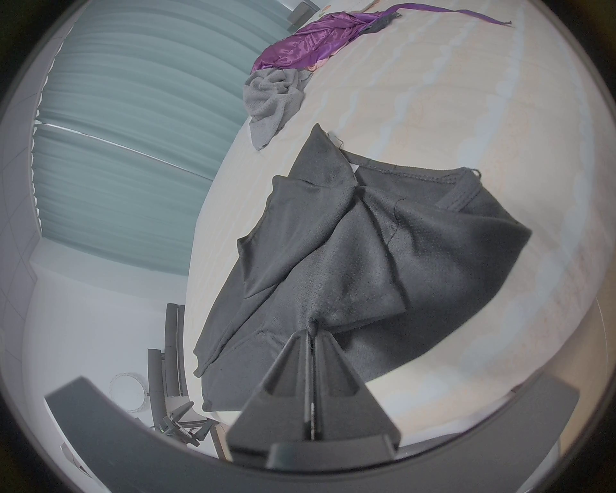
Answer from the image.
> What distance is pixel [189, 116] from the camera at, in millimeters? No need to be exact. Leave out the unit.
964
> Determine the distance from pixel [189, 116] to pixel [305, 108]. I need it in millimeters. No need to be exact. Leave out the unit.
1458
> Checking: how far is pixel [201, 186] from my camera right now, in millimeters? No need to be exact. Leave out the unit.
1413
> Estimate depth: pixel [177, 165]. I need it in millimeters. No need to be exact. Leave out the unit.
1188
